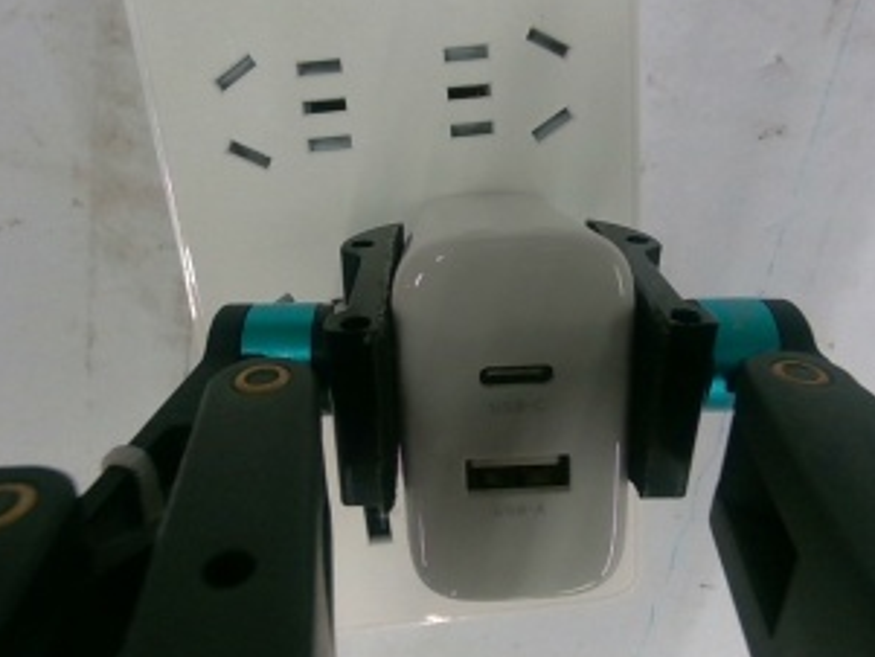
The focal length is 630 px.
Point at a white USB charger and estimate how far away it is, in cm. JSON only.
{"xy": [513, 402], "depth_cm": 8.7}
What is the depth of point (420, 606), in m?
0.140
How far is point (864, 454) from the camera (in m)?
0.061
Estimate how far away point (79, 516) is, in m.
0.056
